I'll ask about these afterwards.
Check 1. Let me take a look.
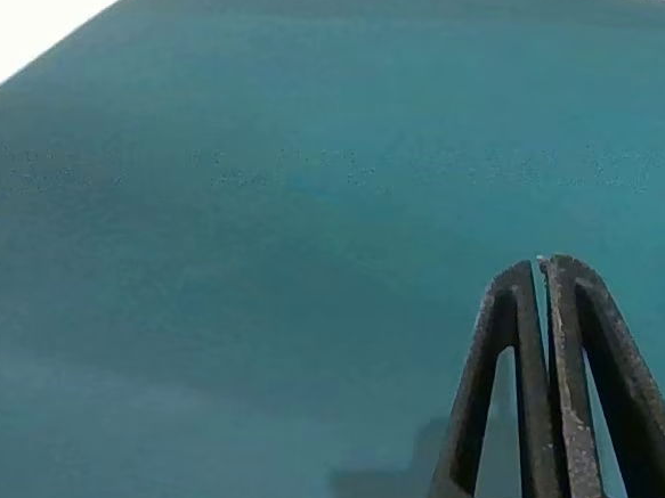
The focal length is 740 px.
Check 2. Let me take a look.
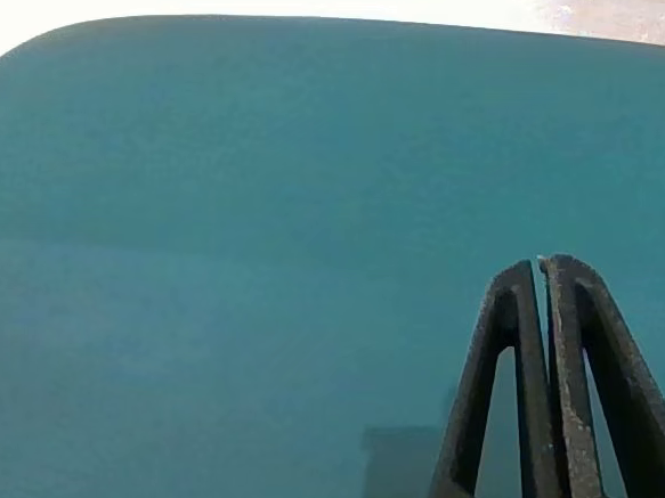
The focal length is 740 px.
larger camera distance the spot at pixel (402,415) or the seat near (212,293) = the seat near (212,293)
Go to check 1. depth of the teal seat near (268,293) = 23.0 cm
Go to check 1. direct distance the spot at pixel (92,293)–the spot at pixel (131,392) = 4.2 cm
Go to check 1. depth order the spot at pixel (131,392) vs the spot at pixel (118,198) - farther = the spot at pixel (118,198)
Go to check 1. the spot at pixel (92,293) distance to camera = 25.1 cm
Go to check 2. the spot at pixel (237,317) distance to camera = 23.4 cm
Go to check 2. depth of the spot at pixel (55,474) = 21.7 cm
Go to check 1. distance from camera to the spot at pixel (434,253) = 22.1 cm
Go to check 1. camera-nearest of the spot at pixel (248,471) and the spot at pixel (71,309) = the spot at pixel (248,471)
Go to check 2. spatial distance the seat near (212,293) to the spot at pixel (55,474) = 6.7 cm
